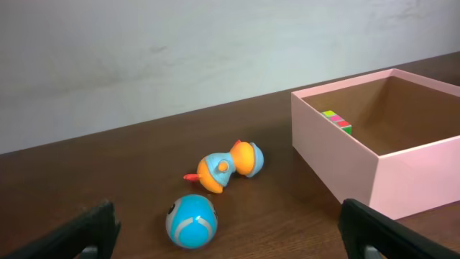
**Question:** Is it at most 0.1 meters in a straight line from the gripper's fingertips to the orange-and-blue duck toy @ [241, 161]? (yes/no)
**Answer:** No.

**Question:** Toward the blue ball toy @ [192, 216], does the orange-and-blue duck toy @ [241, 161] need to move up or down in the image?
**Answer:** Down.

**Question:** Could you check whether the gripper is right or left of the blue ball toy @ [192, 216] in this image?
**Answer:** Right.

